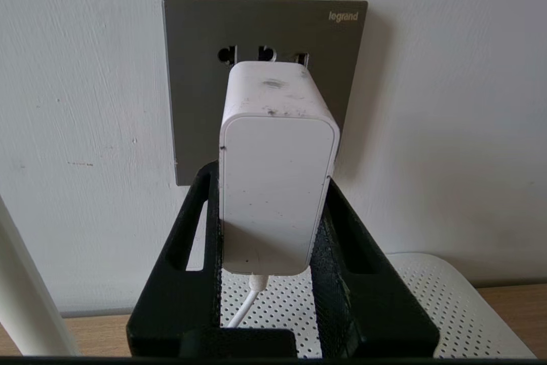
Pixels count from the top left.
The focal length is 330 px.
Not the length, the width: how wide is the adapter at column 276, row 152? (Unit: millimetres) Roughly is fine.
30
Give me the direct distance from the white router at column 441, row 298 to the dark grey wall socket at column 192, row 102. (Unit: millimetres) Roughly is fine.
200
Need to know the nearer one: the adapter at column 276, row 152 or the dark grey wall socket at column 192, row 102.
adapter
